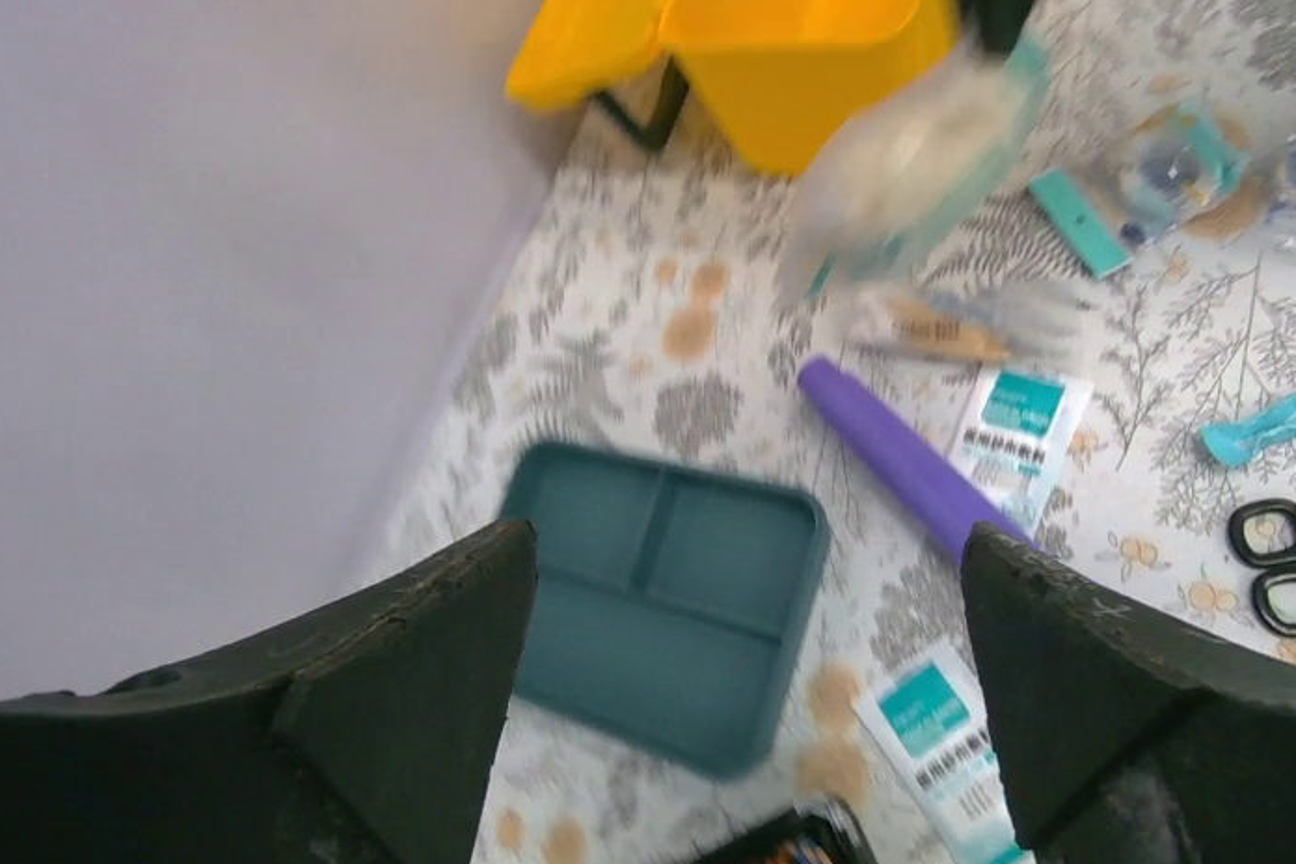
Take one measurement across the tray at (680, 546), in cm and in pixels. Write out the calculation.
True size ≈ 15.8 cm
Edges: (609, 732), (681, 468)
Apparent size = √((681 - 609)² + (732 - 468)²) = 274 px
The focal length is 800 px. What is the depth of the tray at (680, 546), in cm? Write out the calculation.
Distance = focal length × true size / apparent size = 800 × 15.8 / 274 = 46.1 cm
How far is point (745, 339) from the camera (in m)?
0.516
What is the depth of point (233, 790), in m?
0.065
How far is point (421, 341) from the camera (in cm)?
58.2
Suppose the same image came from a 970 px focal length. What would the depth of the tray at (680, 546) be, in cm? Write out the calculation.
Distance = focal length × true size / apparent size = 970 × 15.8 / 274 = 55.9 cm
